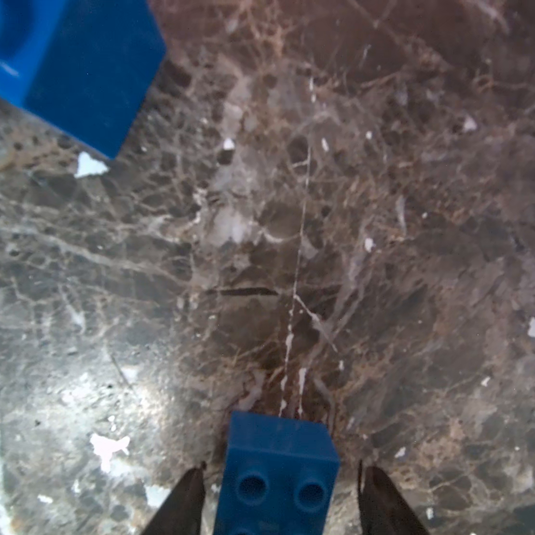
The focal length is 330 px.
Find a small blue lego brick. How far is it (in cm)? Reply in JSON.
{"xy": [283, 461], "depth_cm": 8.8}
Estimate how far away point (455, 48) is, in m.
0.10
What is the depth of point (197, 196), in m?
0.09
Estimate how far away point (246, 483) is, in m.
0.09
